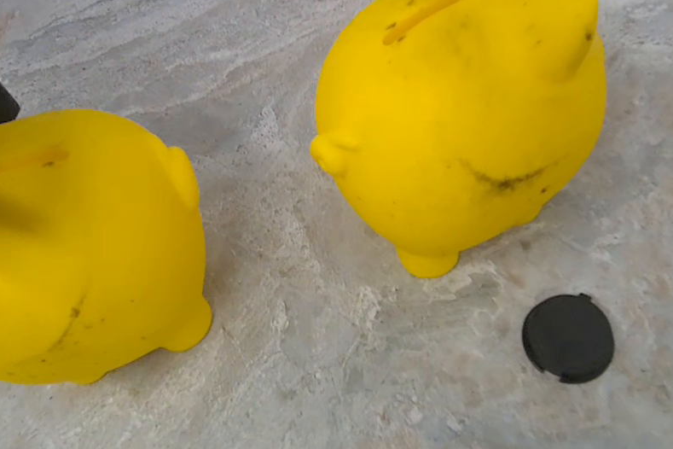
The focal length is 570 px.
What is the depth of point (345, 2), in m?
0.367
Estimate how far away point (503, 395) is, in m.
0.236
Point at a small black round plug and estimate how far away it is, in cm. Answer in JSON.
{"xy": [567, 337], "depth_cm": 23.8}
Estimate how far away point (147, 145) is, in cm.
22.5
